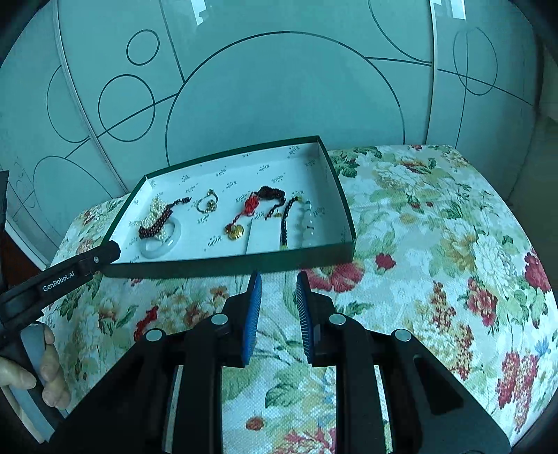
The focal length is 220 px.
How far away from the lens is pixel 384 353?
0.205 ft

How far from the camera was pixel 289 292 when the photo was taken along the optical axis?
19.0cm

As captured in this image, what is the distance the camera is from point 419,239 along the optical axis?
0.200m

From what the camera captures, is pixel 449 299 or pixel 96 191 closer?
pixel 449 299

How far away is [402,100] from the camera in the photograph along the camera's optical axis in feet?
1.025

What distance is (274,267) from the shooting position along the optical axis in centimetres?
20.0

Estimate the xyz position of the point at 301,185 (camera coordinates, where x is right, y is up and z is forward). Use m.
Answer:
(0.030, 0.054, 0.289)

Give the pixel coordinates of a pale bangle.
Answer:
[159, 250]

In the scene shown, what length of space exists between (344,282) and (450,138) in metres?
0.474

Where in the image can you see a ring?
[208, 203]

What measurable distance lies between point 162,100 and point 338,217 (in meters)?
0.364

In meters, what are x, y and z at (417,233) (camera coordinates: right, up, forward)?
(0.155, -0.009, 0.205)

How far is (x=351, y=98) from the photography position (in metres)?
0.321

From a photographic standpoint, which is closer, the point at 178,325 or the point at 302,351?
the point at 302,351

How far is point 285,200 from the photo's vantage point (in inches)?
10.64

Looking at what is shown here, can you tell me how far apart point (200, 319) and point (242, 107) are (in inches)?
13.05

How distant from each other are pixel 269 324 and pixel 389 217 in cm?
17.6

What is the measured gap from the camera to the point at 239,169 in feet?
1.143

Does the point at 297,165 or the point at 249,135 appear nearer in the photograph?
the point at 297,165
